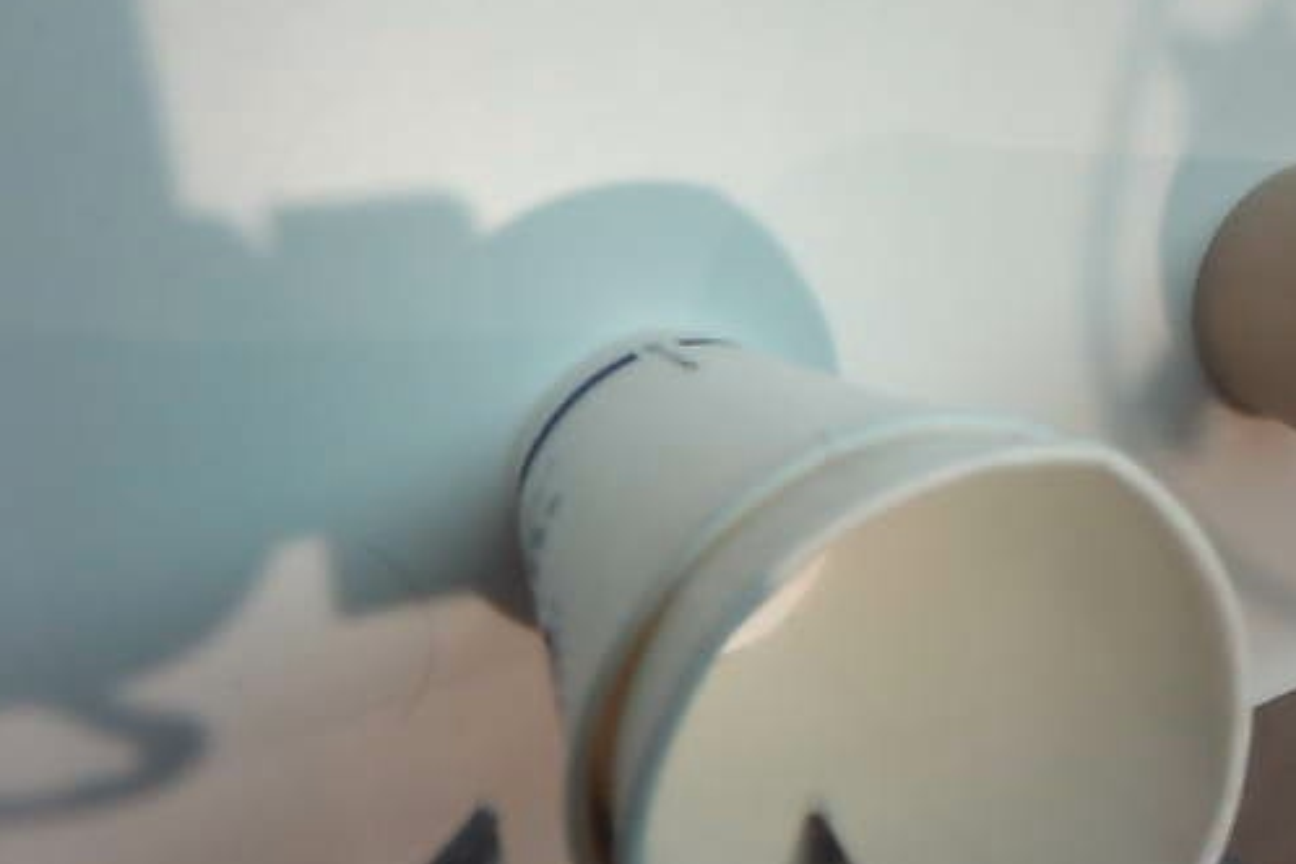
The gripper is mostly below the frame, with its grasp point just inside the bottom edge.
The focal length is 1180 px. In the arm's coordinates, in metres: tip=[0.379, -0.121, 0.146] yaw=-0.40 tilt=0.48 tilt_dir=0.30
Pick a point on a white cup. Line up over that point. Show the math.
White cup: pixel (940, 631)
Going straight down, the gripper lands at: (616, 795)
Gap right in the picture ≈ 0.062 m
Gap up in the picture ≈ -0.014 m (measured in the arm's xy plane; from this camera angle, the point appears above the landing spot)
Picture right, in the arm's axes = (cos(yaw), sin(yaw)) = (cos(-0.40), sin(-0.40)) = (0.921, -0.389)
Picture up, in the arm's axes = (-sin(yaw), cos(yaw)) = (0.389, 0.921)
Move = gap right × picture right + gap up × picture up = 0.062 × (0.921, -0.389) + (-0.014) × (0.389, 0.921) = (0.052, -0.037) m
New position = tip + move = (0.379, -0.121) + (0.052, -0.037) = (0.431, -0.158) m
Distance to move = √(0.052² + (-0.037)²) = 0.064 m
Lined up before the move (within 0.02 m)? 0.064 ≥ 0.02, so no
